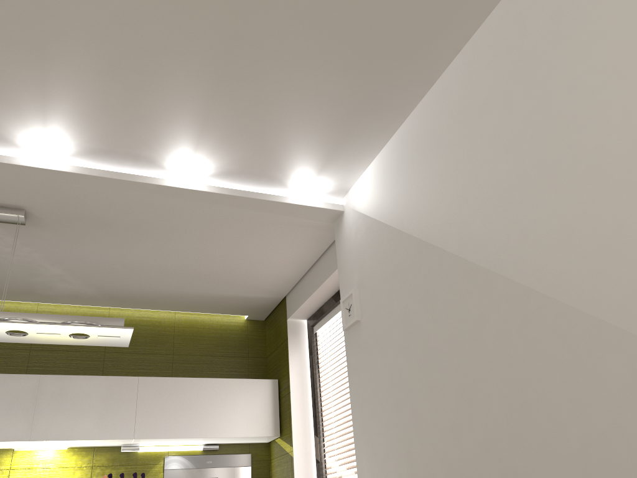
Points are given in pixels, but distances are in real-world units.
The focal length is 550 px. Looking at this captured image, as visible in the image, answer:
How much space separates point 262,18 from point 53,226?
6.18 ft

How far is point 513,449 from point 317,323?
2.54 metres

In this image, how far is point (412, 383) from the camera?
2.38 m

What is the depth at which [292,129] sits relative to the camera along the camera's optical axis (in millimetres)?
2707

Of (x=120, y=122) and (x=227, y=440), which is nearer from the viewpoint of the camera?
(x=120, y=122)

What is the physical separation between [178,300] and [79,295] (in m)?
0.72

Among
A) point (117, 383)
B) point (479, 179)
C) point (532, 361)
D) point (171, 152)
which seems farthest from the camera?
point (117, 383)

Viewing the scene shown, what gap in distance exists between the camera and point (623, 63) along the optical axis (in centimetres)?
155

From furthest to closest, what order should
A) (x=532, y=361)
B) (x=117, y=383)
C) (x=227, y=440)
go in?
(x=227, y=440), (x=117, y=383), (x=532, y=361)

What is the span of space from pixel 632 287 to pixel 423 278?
1017 millimetres

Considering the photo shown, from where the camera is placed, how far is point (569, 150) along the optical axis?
5.59 ft

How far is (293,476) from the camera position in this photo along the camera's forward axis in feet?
12.7

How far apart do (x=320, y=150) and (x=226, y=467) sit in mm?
2702

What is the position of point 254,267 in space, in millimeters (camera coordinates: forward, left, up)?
(3901, 451, -200)

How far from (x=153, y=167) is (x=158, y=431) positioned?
6.58ft

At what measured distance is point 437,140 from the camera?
7.92 ft

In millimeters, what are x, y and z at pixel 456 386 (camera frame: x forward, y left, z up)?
(2093, -525, -560)

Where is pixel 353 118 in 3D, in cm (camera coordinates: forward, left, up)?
(266, -17, 58)

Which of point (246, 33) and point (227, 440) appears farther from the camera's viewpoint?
point (227, 440)

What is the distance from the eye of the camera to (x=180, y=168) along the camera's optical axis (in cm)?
293

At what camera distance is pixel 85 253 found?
3525 mm

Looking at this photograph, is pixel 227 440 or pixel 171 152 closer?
pixel 171 152

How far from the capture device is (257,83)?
2.41m
